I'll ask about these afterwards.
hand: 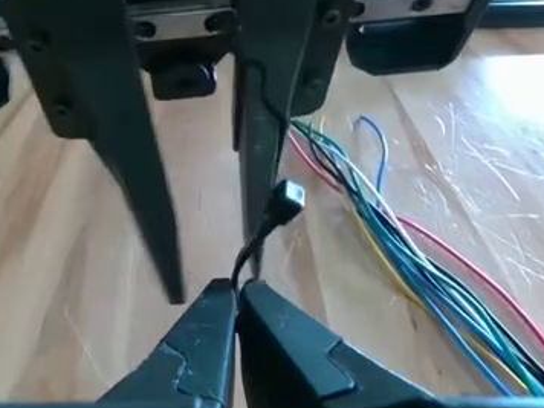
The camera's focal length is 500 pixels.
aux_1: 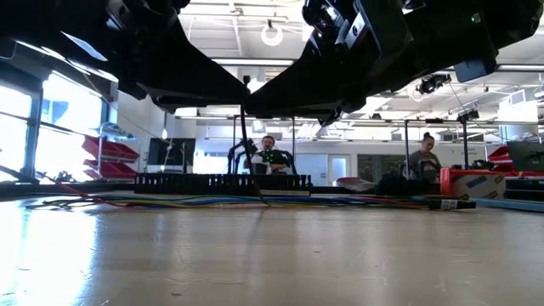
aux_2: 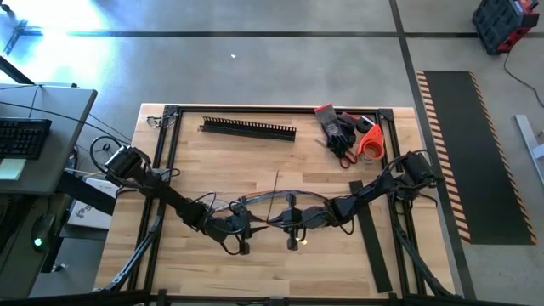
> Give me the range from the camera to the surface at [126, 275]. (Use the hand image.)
0.233 m.
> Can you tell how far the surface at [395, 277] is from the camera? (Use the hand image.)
0.245 m.
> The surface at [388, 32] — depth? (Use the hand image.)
0.172 m.
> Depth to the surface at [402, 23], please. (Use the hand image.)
0.171 m.
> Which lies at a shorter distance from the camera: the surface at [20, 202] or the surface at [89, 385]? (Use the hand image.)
The surface at [89, 385].
